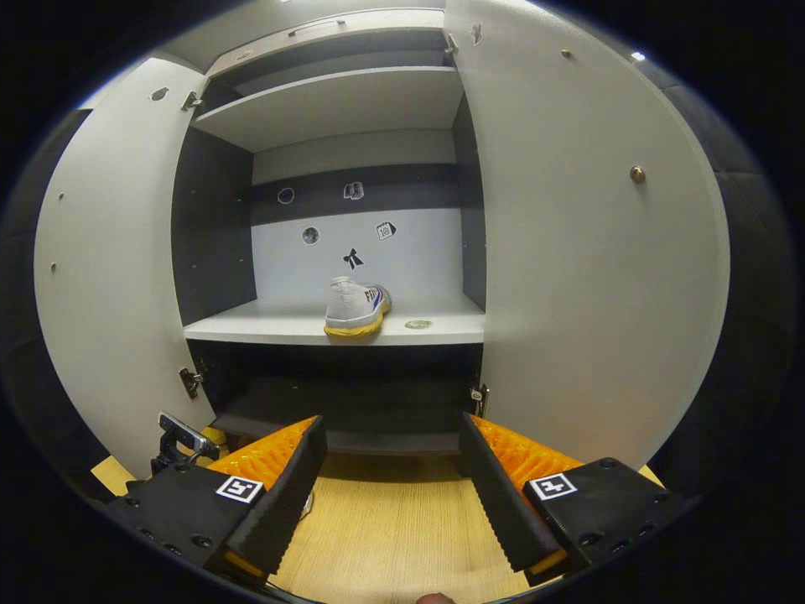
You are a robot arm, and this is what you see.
How wide should I open the fingers to get around the white shoe seen at 359,300?
(a) 2.9 centimetres (b) 6.4 centimetres
(b)
